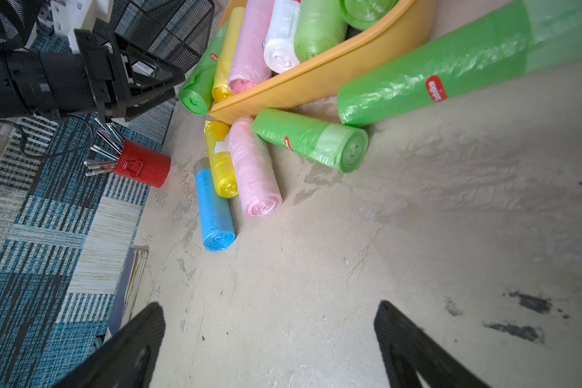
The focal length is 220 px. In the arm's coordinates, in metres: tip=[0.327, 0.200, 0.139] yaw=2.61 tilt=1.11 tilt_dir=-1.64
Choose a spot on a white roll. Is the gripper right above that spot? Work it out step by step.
White roll: at (281, 59)
Going straight down, the gripper lands at: (372, 315)
Offset right in the image ≈ -0.025 m
Offset up in the image ≈ 0.244 m
Image right, in the arm's axes = (cos(yaw), sin(yaw)) = (cos(2.61), sin(2.61)) = (-0.862, 0.507)
Image up, in the arm's axes = (-sin(yaw), cos(yaw)) = (-0.507, -0.862)
Move = offset right × image right + offset up × image up = -0.025 × (-0.862, 0.507) + 0.244 × (-0.507, -0.862) = (-0.102, -0.223) m
New position = tip + move = (0.327, 0.200) + (-0.102, -0.223) = (0.225, -0.023) m
Length of the move = √((-0.102)² + (-0.223)²) = 0.245 m
Lined up (within 0.02 m)? 0.245 ≥ 0.02, so no
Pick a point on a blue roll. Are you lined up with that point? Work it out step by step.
Blue roll: at (216, 220)
Going straight down, the gripper lands at: (372, 315)
Offset right in the image ≈ -0.182 m
Offset up in the image ≈ 0.111 m
Image right, in the arm's axes = (cos(yaw), sin(yaw)) = (cos(2.61), sin(2.61)) = (-0.862, 0.507)
Image up, in the arm's axes = (-sin(yaw), cos(yaw)) = (-0.507, -0.862)
Move = offset right × image right + offset up × image up = -0.182 × (-0.862, 0.507) + 0.111 × (-0.507, -0.862) = (0.101, -0.188) m
New position = tip + move = (0.327, 0.200) + (0.101, -0.188) = (0.428, 0.012) m
Length of the move = √(0.101² + (-0.188)²) = 0.213 m
Lined up (within 0.02 m)? 0.213 ≥ 0.02, so no
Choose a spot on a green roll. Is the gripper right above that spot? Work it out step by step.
Green roll: at (330, 143)
Going straight down, the gripper lands at: (372, 315)
Offset right in the image ≈ 0.005 m, after correcting for the viewing angle (in raw pixels, the point is left of the landing spot)
Offset up in the image ≈ 0.135 m
Image right, in the arm's axes = (cos(yaw), sin(yaw)) = (cos(2.61), sin(2.61)) = (-0.862, 0.507)
Image up, in the arm's axes = (-sin(yaw), cos(yaw)) = (-0.507, -0.862)
Move = offset right × image right + offset up × image up = 0.005 × (-0.862, 0.507) + 0.135 × (-0.507, -0.862) = (-0.073, -0.114) m
New position = tip + move = (0.327, 0.200) + (-0.073, -0.114) = (0.254, 0.086) m
Length of the move = √((-0.073)² + (-0.114)²) = 0.135 m
Lined up (within 0.02 m)? 0.135 ≥ 0.02, so no
